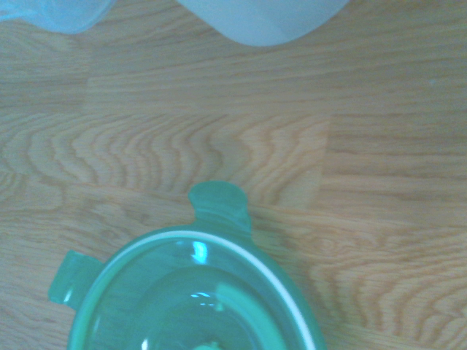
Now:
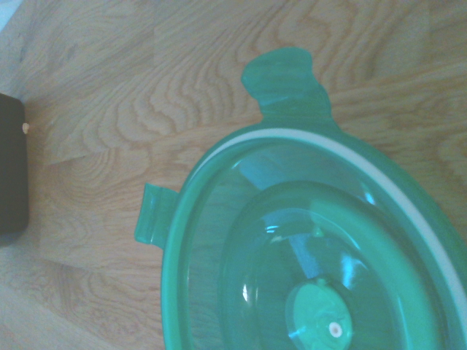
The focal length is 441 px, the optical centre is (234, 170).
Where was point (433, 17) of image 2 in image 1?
[322, 180]
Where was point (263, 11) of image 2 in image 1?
[199, 116]
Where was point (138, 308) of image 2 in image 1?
[27, 333]
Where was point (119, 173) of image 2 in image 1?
[23, 200]
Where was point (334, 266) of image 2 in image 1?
[227, 337]
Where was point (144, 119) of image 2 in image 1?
[62, 159]
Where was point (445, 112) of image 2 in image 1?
[320, 247]
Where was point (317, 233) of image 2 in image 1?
[219, 308]
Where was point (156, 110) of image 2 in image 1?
[78, 155]
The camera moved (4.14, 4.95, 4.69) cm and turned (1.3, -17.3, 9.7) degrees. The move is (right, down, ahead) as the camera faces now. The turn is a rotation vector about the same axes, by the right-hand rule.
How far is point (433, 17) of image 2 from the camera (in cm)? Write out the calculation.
Same point in image 1: (322, 180)
Lens distortion: small
Without the rotation = (322, 180) rotated by (-1.3, 17.3, -9.7) degrees = (475, 163)
Shift in y = 163 - 17 = 146 px
Pixels from centre = 163 - 170 = -7 px
Depth = (focal length × move down - pixels from centre × move ahead) / shift = (441 × 4.95 - (-7) × 4.69) / 146 = (2182.95 - (-32.83)) / 146 = 2215.78 / 146 = 15.2 cm
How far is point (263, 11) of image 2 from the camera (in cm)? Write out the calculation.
Same point in image 1: (199, 116)
Lens distortion: small
Without the rotation = (199, 116) rotated by (-1.3, 17.3, -9.7) degrees = (325, 121)
Shift in y = 121 - 11 = 110 px
Pixels from centre = 121 - 170 = -49 px
Depth = (focal length × move down - pixels from centre × move ahead) / shift = (441 × 4.95 - (-49) × 4.69) / 110 = (2182.95 - (-229.81)) / 110 = 2412.76 / 110 = 21.9 cm
